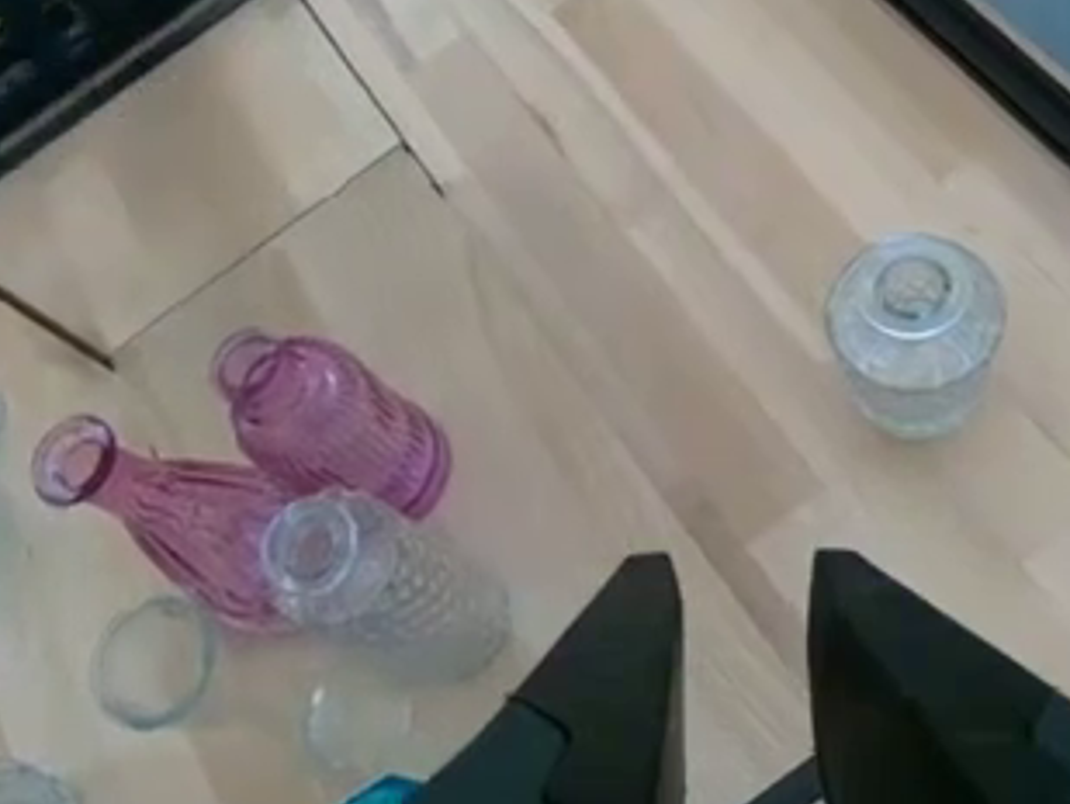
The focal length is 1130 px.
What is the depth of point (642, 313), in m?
0.58
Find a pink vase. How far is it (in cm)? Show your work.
Pixel: (327, 427)
Opposite edges: (285, 487), (369, 367)
Apparent size = sqrt((369 - 285)^2 + (487 - 367)^2) = 146 px
True size ≈ 5.9 cm
Depth = focal length * true size / apparent size = 1130 * 5.9 / 146 = 45.7 cm
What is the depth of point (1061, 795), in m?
0.06
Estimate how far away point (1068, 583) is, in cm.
48.5
